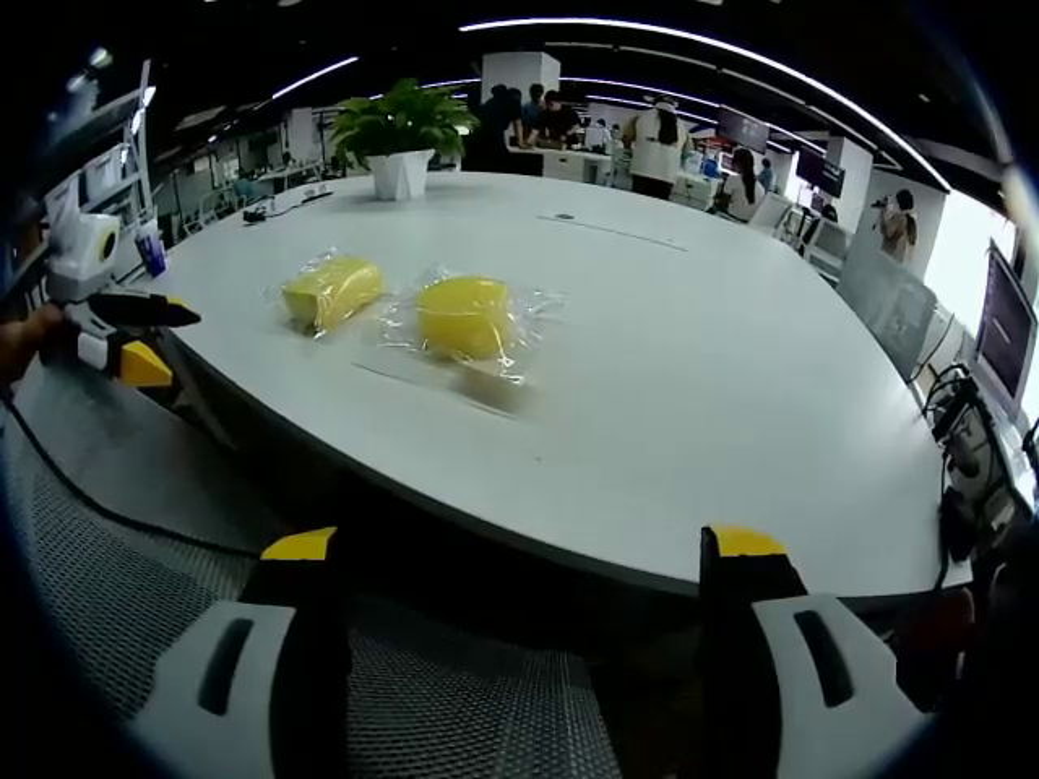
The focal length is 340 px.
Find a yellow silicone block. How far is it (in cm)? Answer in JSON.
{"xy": [463, 312], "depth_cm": 24.8}
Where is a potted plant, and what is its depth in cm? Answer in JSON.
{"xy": [395, 133], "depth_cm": 60.2}
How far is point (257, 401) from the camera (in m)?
0.221
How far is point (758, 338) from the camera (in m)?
0.327
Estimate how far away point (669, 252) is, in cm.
51.1
